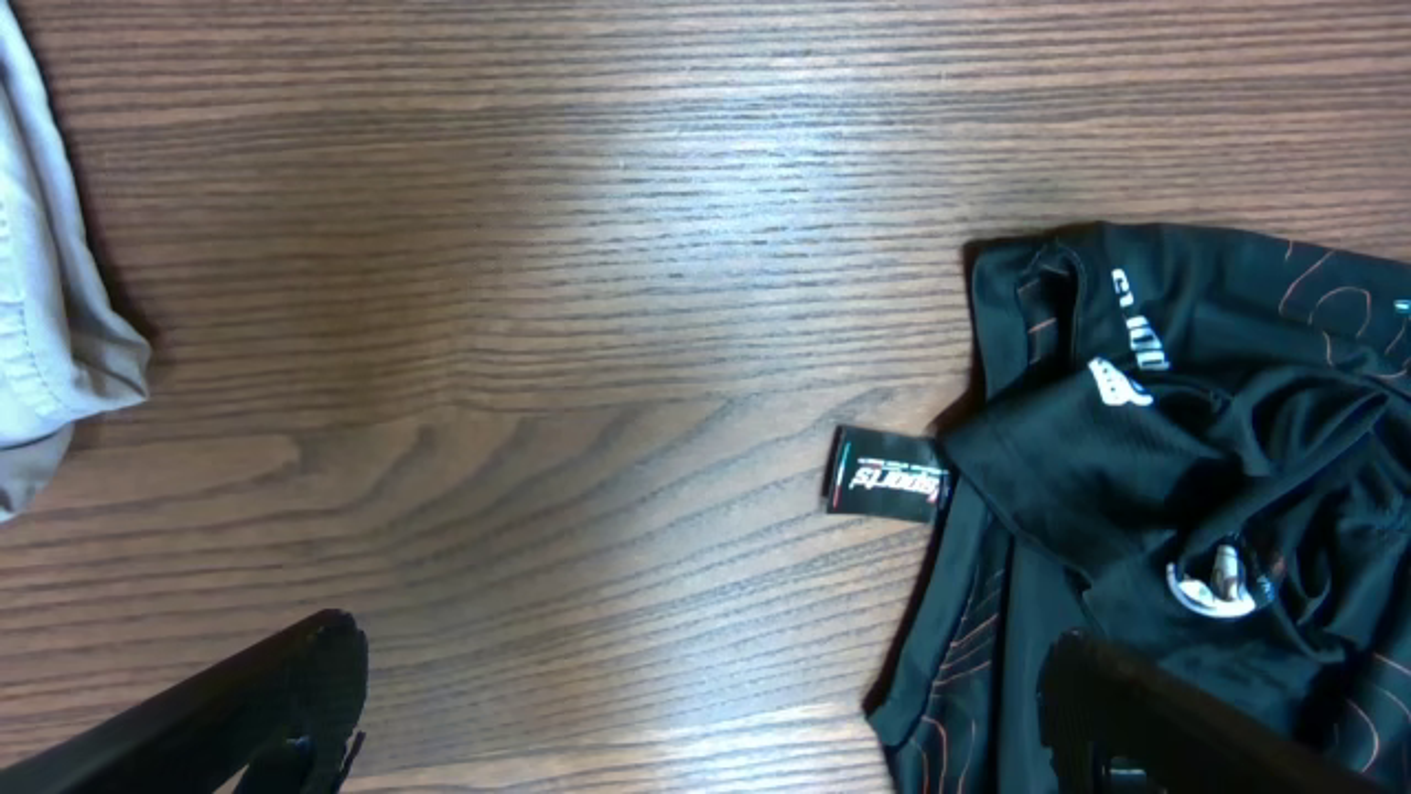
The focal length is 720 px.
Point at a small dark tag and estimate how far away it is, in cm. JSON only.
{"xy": [889, 481], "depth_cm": 24.5}
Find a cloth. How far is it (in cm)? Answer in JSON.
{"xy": [1187, 428], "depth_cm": 23.1}
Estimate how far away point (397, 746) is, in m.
0.24
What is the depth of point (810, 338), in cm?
23.0
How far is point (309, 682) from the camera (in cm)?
8.3
